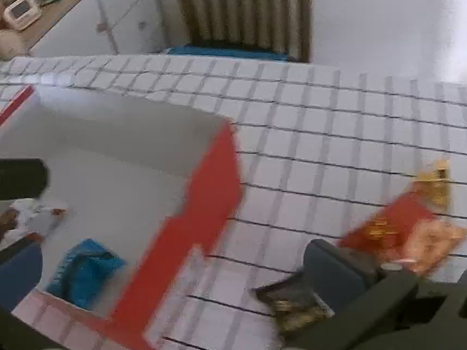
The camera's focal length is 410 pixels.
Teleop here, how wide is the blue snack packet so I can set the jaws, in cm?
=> ~5 centimetres
